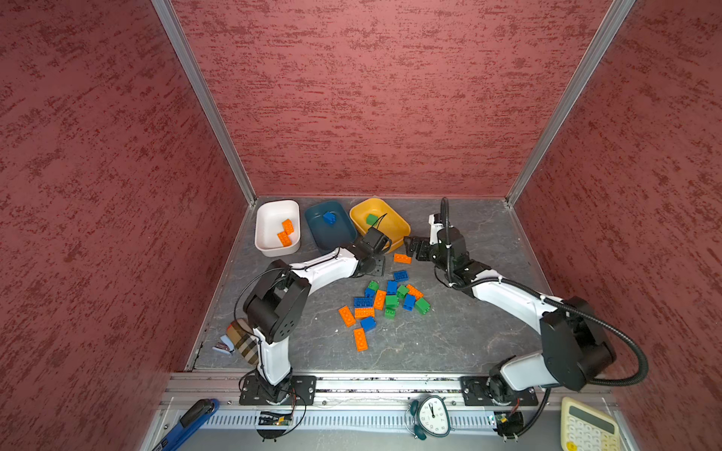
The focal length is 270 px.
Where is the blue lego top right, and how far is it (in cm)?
(399, 276), 97.5 cm
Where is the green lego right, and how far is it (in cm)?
(422, 304), 89.9 cm
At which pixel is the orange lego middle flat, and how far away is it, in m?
(360, 312), 0.887 m
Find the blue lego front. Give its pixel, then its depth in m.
(369, 323), 0.878 m
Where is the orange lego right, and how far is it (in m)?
(418, 295), 0.935 m
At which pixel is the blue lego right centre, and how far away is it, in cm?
(408, 304), 89.6 cm
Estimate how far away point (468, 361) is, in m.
0.813
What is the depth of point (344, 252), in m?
0.661
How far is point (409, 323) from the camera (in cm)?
88.5
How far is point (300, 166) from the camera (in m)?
1.141
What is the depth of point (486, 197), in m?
1.254
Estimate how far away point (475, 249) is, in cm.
106.7
